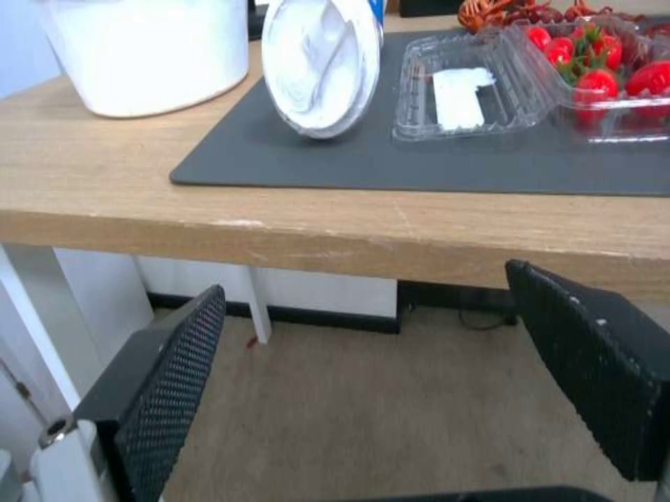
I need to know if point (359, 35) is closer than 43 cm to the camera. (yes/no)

Yes.

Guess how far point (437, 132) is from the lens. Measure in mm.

Approx. 237 mm.

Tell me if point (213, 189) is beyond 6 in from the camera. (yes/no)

Yes.

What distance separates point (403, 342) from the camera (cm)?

Approx. 110.5 cm.

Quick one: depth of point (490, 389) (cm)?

Approx. 97.6 cm.

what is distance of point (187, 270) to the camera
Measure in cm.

Approx. 119.0 cm.

